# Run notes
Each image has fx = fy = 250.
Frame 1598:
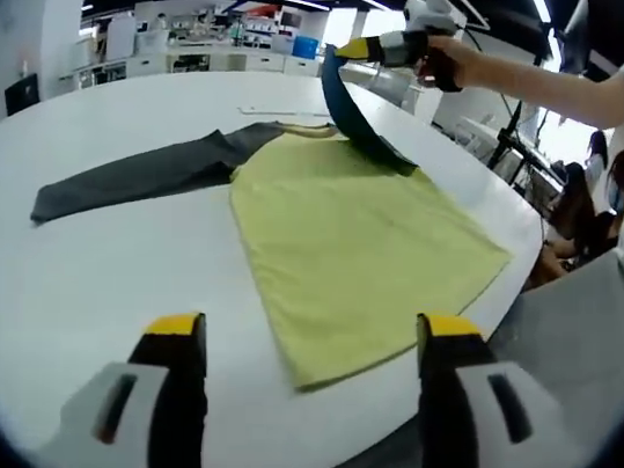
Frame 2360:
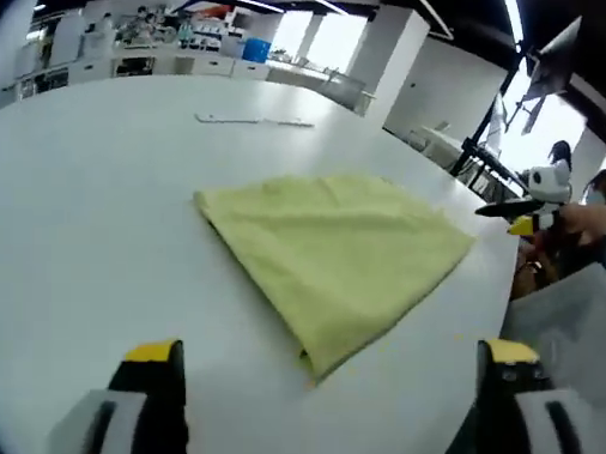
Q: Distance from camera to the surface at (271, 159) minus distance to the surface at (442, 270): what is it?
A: 0.092 m
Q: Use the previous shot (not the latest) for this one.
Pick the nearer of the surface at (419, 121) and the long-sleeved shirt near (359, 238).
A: the long-sleeved shirt near (359, 238)
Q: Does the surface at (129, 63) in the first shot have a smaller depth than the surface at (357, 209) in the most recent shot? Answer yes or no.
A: no
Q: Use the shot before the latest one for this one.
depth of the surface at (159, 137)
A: 0.343 m
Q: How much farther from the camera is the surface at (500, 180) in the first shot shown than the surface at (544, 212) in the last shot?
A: 0.357 m
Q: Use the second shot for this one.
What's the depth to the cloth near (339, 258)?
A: 0.250 m
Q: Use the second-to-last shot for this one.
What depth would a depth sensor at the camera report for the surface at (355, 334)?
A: 0.187 m
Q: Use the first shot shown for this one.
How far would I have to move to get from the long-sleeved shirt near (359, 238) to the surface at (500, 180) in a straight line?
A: 0.700 m
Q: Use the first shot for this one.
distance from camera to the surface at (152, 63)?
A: 1.427 m
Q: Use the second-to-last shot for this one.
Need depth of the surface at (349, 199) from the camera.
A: 0.318 m
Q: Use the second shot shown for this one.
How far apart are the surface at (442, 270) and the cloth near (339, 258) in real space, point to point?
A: 0.153 m
